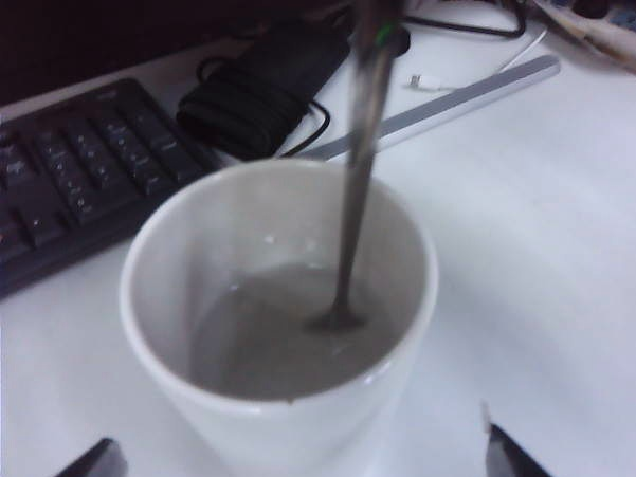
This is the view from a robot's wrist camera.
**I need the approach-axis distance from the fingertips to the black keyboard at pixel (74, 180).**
8.1 in

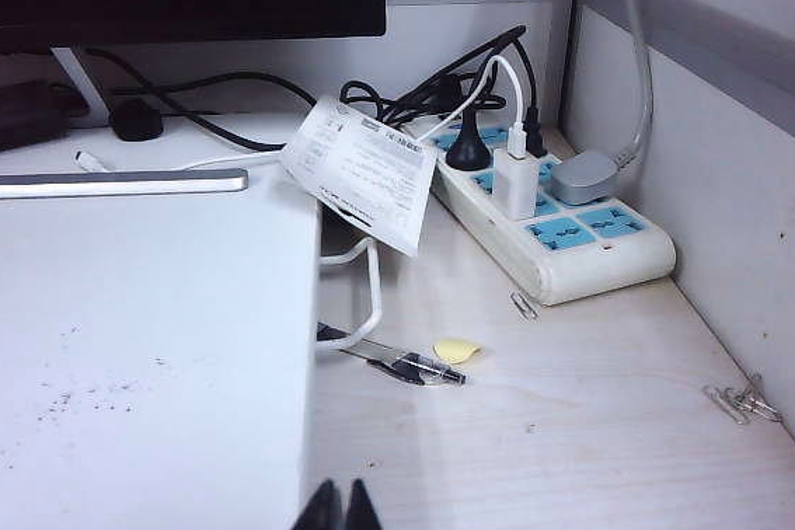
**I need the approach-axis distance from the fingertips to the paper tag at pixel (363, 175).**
13.0 in

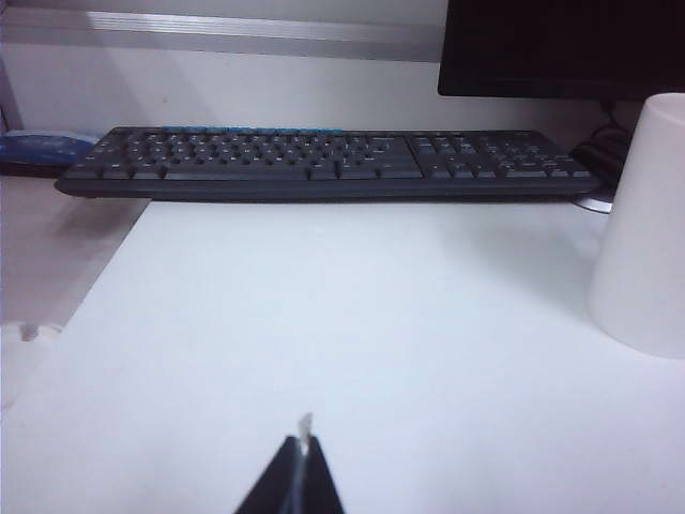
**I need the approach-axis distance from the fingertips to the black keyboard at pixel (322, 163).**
13.4 in

